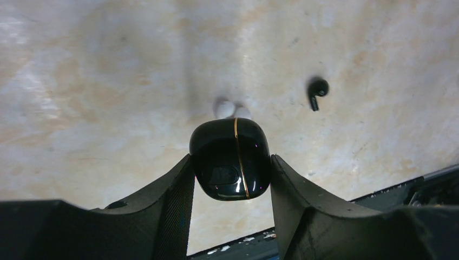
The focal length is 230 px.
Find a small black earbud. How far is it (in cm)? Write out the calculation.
Position in the image: (317, 88)
Endpoints: (310, 102), (322, 79)
Apparent size = sqrt((322 - 310)^2 + (102 - 79)^2) = 26 px
Physical size ≈ 2.3 cm
Distance = focal length * physical size / apparent size = 230 * 2.3 / 26 = 20.3 cm
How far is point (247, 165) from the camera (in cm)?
12.3
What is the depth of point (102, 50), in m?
0.141
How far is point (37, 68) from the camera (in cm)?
13.5
